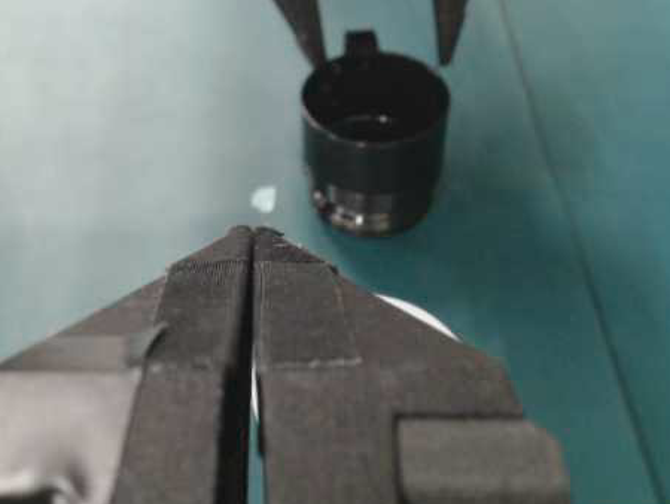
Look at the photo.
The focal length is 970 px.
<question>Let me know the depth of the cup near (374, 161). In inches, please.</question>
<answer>The camera is 17.1 inches from the cup near (374, 161).</answer>
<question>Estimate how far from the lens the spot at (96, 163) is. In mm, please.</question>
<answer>It's 526 millimeters away.</answer>
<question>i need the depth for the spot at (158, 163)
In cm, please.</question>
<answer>The spot at (158, 163) sits about 52.5 centimeters away.</answer>
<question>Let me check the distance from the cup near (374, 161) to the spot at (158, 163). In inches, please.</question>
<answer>Somewhere around 5.8 inches.</answer>
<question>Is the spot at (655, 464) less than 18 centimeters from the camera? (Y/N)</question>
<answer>N</answer>
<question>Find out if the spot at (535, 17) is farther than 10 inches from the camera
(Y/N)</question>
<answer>Y</answer>
